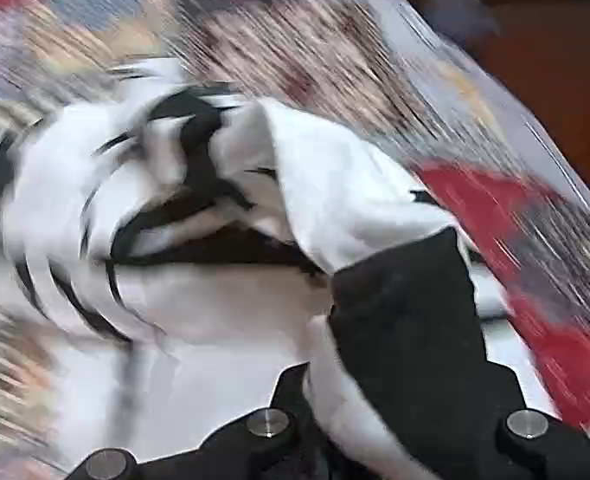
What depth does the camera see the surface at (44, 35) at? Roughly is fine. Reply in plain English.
51 centimetres or so.
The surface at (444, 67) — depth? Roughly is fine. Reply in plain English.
55 centimetres or so.
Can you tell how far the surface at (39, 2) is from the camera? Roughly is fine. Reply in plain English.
53 centimetres from the camera.
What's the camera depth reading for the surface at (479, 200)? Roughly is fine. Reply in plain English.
It's about 33 centimetres away.
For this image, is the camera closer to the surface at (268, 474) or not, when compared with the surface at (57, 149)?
yes
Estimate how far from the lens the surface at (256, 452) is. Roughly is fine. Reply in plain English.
Somewhere near 8 centimetres.
